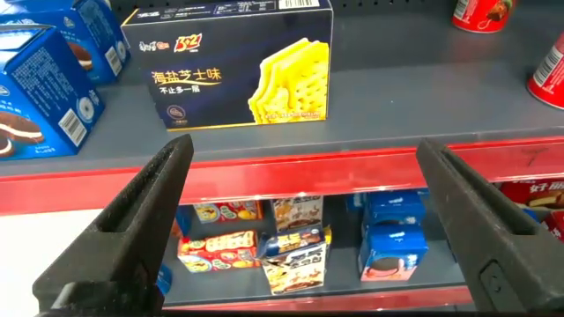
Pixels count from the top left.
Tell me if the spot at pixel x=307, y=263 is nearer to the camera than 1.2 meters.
Yes.
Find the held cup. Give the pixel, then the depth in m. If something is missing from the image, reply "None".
None
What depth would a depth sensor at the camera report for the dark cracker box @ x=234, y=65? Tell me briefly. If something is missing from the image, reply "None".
Close to 0.244 meters.
